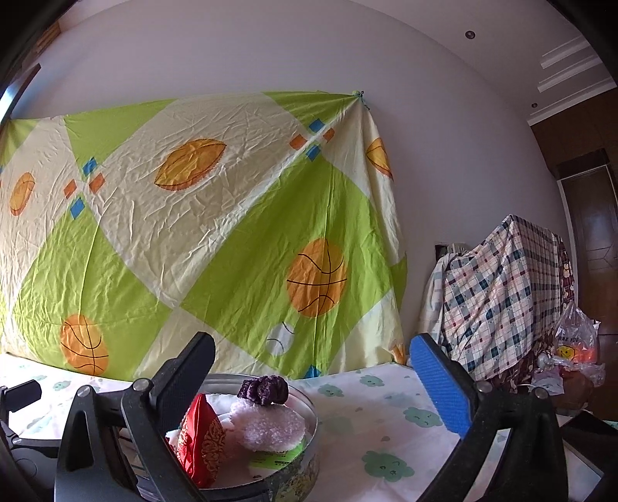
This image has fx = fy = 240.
the spot at column 303, row 151 observed depth (cm)	49.9
depth of the spot at column 263, row 309 (cm)	46.9
farther item, the spot at column 378, row 321 vs the spot at column 256, row 438	spot at column 378, row 321
the spot at column 372, row 95 observed depth (cm)	60.6
the spot at column 153, row 124 distance to camera (cm)	38.2
the spot at column 341, row 340 camera distance (cm)	50.7
distance the spot at column 378, row 321 to the spot at column 263, row 309 (cm)	25.1
